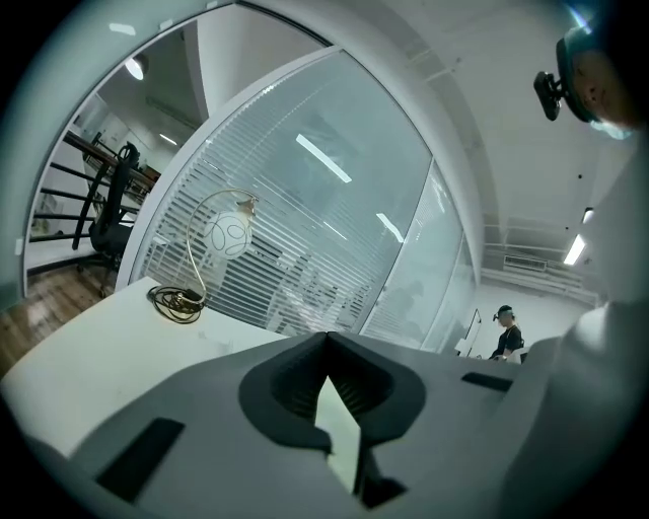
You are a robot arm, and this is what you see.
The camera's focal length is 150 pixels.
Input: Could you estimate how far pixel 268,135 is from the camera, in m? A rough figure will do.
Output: 0.45 metres.
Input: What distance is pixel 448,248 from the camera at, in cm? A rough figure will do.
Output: 121 centimetres.
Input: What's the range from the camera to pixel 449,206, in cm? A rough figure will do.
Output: 113 centimetres.
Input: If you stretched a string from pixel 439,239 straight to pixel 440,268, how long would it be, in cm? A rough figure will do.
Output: 26 centimetres.
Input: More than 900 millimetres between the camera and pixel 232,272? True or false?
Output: False.
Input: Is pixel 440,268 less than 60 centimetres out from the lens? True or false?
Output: False.
